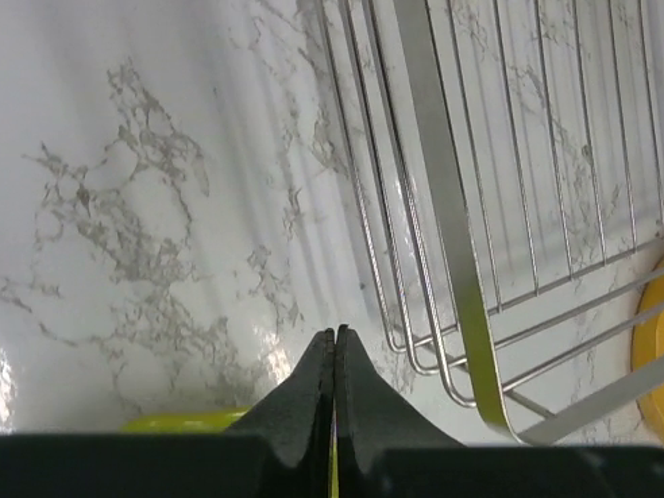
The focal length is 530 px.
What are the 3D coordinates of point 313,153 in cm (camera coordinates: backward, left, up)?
(-25.8, 0.9, 4.6)

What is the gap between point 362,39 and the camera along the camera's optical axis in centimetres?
26.8

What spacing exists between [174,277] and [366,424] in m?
0.168

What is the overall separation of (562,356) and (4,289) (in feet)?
0.972

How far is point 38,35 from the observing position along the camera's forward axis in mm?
206

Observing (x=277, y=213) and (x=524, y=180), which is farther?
(x=524, y=180)

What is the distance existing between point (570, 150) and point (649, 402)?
7.45 inches

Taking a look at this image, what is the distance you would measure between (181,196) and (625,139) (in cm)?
30.1

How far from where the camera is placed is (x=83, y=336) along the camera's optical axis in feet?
0.706

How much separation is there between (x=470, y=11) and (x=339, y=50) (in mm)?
88

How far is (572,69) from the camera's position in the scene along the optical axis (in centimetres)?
33.5

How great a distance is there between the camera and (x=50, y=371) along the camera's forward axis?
21.0 cm

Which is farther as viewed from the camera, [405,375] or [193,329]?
[405,375]

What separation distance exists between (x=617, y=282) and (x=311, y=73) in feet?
0.850

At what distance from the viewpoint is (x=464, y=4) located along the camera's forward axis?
29.5cm

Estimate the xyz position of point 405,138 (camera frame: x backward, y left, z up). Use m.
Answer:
(-0.282, -0.039, 0.058)

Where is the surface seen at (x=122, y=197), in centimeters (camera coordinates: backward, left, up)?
(-22.1, 8.7, 2.1)

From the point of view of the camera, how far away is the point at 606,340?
0.362 meters

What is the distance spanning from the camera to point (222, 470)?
3.2cm

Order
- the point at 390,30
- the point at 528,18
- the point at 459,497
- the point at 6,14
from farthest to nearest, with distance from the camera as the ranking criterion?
the point at 528,18, the point at 390,30, the point at 6,14, the point at 459,497

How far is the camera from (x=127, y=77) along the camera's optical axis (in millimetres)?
220

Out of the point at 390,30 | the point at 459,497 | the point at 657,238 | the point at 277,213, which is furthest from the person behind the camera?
the point at 657,238

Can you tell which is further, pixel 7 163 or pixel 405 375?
pixel 405 375
